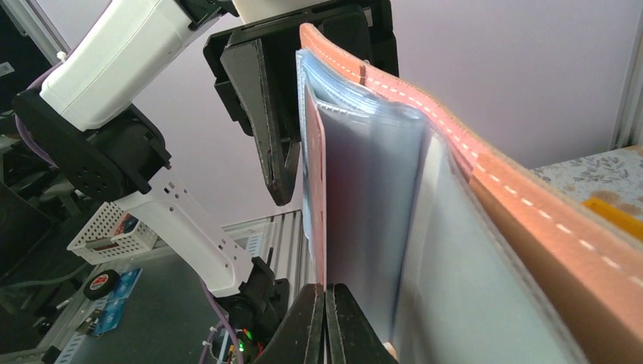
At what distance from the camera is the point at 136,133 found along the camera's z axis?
365 millimetres

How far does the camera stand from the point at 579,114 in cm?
66.2

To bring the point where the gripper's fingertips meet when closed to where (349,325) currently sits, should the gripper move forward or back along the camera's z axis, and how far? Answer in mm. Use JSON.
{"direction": "back", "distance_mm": 29}

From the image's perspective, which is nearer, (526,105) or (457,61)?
(457,61)

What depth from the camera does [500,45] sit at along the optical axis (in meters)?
0.586

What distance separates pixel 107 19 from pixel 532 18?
63.7cm

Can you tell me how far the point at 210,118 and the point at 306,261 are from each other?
0.355 metres

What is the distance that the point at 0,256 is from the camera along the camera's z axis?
1.706m

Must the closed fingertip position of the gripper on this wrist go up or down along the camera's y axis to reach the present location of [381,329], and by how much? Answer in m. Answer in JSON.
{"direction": "down", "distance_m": 0.024}

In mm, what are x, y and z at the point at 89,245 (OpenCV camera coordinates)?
(-613, 158, 845)

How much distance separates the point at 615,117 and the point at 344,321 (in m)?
0.864

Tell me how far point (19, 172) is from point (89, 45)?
11.927 feet

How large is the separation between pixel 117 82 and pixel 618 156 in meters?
0.856

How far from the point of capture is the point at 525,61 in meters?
0.601

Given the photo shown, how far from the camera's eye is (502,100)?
2.113ft

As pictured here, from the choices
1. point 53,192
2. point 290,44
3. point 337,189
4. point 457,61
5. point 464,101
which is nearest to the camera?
point 337,189

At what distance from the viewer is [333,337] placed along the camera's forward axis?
0.063 m

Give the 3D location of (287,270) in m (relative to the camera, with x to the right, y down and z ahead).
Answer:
(-0.072, 0.175, 0.667)

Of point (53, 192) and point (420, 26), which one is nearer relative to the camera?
point (420, 26)

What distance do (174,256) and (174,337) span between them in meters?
0.242

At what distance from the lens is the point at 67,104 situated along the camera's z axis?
0.986 feet

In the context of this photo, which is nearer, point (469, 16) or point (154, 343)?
point (469, 16)

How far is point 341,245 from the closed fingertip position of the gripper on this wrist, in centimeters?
2.4

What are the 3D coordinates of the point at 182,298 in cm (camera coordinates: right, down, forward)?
(-29.8, 24.1, 68.7)

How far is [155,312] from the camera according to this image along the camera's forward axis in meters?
0.679

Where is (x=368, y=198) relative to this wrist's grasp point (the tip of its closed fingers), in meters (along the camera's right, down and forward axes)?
(0.013, -0.029, 0.013)

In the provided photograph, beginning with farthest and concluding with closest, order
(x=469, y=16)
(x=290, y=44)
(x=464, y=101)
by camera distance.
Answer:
(x=464, y=101) → (x=469, y=16) → (x=290, y=44)
